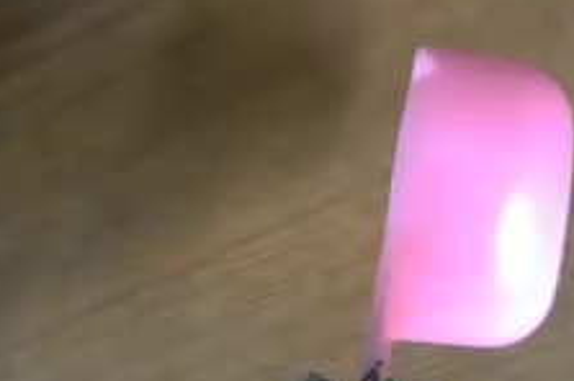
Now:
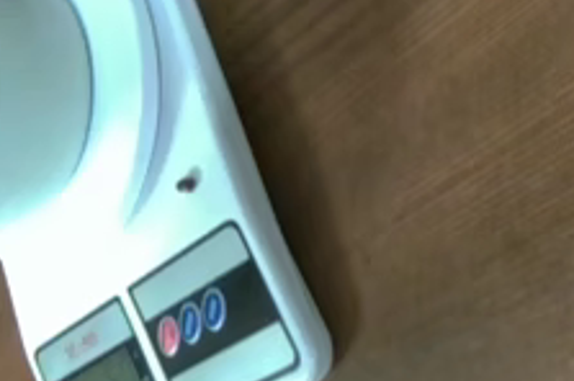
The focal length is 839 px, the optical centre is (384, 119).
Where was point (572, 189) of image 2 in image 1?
[238, 325]
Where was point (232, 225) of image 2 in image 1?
out of view
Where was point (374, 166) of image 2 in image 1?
[18, 273]
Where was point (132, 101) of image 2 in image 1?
out of view
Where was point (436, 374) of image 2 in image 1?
out of view
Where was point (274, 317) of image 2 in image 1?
out of view
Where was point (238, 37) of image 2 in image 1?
out of view
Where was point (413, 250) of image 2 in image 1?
[58, 372]
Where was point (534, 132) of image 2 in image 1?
[203, 261]
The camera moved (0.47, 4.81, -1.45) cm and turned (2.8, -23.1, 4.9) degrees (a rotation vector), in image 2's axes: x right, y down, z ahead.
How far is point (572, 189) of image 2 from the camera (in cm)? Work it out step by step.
In image 1: (238, 325)
Lens distortion: small
Without the rotation = (238, 325) rotated by (-2.8, 23.1, -4.9) degrees = (602, 371)
Parallax in y = 371 - 189 = 182 px
Pixels from centre = 371 - 119 = 252 px
Depth = (focal length * move down - pixels from centre * move ahead) / parallax = (839 * 4.81 - 252 * (-1.45)) / 182 = (4035.59 - (-365.4)) / 182 = 4400.99 / 182 = 24.2 cm
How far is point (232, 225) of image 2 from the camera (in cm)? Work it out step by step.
In image 1: out of view, so can't triangulate
Estimated depth: about 29.0 cm
